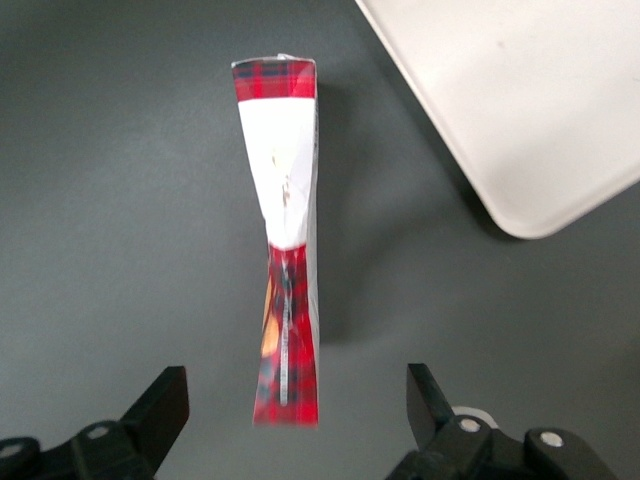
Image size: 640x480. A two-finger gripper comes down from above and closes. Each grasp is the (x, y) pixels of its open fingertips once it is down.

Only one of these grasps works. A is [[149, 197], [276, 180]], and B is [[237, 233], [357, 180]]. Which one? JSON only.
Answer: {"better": "B", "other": "finger_hits_object"}

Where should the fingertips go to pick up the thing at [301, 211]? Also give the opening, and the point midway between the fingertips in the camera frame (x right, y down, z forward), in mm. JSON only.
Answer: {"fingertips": [[256, 253], [335, 254]], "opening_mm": 47, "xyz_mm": [-16, 5, 229]}

